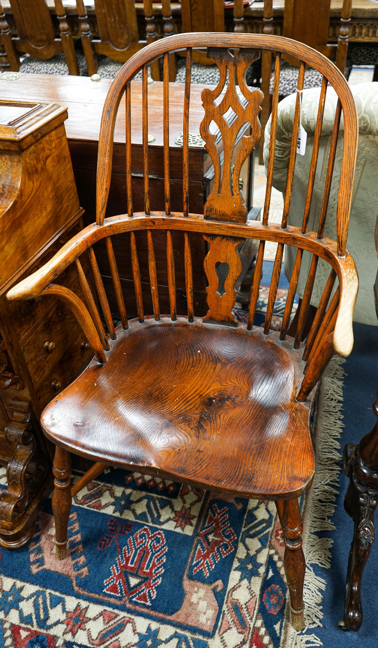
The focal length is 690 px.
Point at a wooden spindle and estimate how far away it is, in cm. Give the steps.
Location: (272, 138)
Edge pixels: (265, 224), (279, 52)
Size in the image = sqrt((279 - 265)^2 + (224 - 52)^2) = 173 px
True size ≈ 36.0 cm
Depth = focal length * true size / size in the image = 690 * 36.0 / 173 = 143.6 cm
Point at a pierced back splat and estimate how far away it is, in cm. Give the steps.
Location: (229, 132)
Edge pixels: (225, 219), (239, 50)
Size in the image = sqrt((239 - 225)^2 + (219 - 50)^2) = 170 px
True size ≈ 36.0 cm
Depth = focal length * true size / size in the image = 690 * 36.0 / 170 = 146.1 cm
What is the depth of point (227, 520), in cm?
175.5
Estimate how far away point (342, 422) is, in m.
1.991
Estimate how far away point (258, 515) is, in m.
1.763
